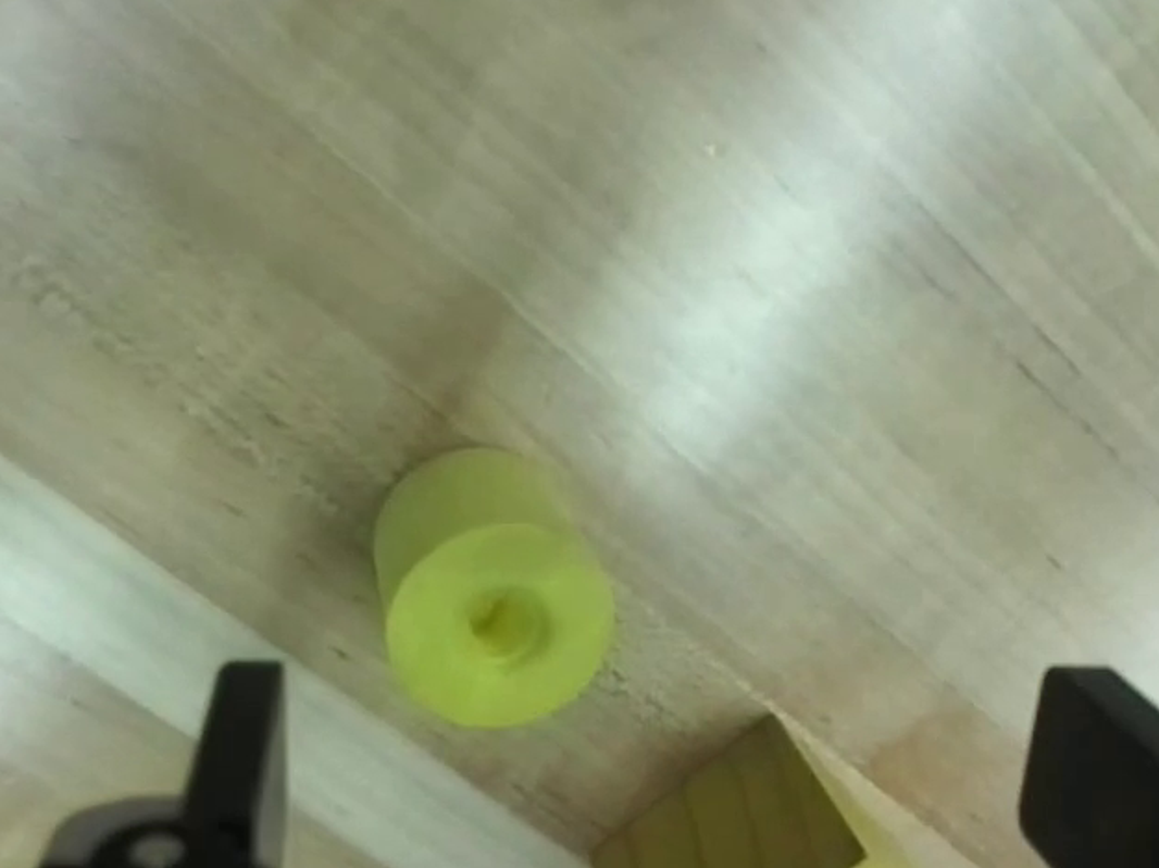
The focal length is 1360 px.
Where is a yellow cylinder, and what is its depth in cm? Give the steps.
Pixel: (497, 602)
Edges: (476, 448), (513, 725)
Size in pixels = sqrt((513 - 476)^2 + (725 - 448)^2) = 279 px
Real size: about 4.9 cm
Depth = focal length * real size / size in pixels = 1360 * 4.9 / 279 = 23.9 cm
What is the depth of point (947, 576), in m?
0.267
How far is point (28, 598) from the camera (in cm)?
25.2
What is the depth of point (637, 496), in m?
0.254
